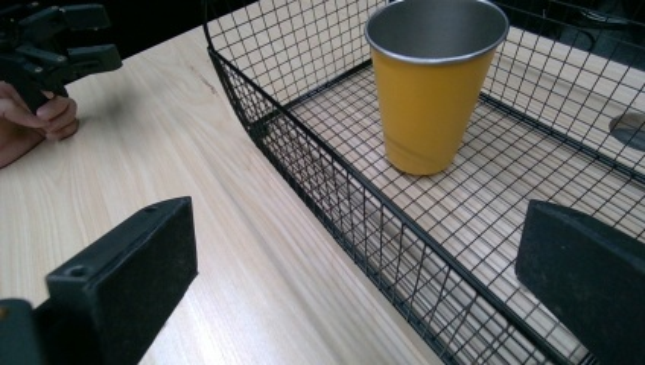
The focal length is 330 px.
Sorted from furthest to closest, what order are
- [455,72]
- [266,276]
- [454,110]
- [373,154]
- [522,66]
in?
[522,66] > [373,154] > [266,276] > [454,110] > [455,72]

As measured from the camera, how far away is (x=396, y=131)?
242 millimetres

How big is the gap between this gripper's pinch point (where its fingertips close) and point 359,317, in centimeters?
13.6

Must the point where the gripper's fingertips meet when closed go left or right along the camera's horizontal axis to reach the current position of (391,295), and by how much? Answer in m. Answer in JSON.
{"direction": "right", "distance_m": 0.038}

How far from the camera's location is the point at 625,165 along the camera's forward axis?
0.825 ft

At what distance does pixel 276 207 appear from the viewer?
0.28 m

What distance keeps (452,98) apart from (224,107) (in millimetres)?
272

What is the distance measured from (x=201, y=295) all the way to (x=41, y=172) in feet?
0.88

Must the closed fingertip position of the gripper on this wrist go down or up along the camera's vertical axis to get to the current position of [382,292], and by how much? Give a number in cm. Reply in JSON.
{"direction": "down", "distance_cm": 6.8}

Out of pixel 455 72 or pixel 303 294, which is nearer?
pixel 455 72

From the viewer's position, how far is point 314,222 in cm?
26.9

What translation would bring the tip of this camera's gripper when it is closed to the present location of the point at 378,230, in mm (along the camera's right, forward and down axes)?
(34, 143, 31)

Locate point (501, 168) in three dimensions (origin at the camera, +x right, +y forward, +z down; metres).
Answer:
(0.148, 0.271, -0.012)

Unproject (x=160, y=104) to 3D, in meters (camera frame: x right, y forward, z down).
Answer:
(-0.203, 0.413, -0.098)

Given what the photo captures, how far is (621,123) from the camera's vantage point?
28.1 centimetres

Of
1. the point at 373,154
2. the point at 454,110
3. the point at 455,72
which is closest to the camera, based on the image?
the point at 455,72

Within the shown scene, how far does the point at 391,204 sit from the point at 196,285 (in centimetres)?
17.9

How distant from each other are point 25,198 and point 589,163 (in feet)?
1.72

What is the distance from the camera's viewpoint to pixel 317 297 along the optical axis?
23.1 cm

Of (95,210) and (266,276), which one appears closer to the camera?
(266,276)

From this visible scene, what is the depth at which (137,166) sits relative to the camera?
1.133 feet

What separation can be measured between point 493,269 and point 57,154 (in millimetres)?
459

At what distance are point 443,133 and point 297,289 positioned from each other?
15.1cm

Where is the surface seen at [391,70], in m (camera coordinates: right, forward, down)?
(0.042, 0.198, -0.067)

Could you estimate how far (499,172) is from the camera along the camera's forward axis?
0.27 m

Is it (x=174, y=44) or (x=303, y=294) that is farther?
(x=174, y=44)

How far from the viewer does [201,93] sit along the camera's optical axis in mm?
414
